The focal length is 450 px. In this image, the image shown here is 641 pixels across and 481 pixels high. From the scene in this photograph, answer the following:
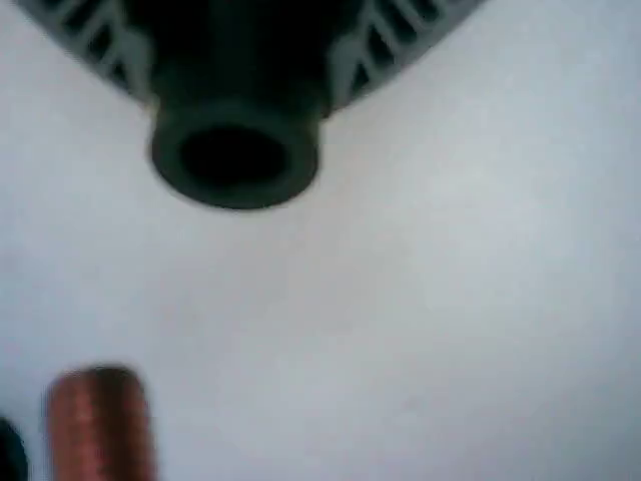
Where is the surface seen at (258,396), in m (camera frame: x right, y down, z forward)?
(-0.026, 0.056, 0.164)

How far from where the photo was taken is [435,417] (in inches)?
6.50

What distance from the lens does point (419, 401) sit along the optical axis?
0.546 ft

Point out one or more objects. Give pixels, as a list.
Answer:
- black sleeve (234, 149)

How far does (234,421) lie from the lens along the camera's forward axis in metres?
0.16

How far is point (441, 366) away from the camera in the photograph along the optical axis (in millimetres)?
172

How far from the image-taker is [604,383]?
171mm

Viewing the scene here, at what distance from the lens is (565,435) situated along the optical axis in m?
0.16

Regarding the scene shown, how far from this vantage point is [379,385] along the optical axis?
0.551 feet

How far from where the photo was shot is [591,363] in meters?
0.17
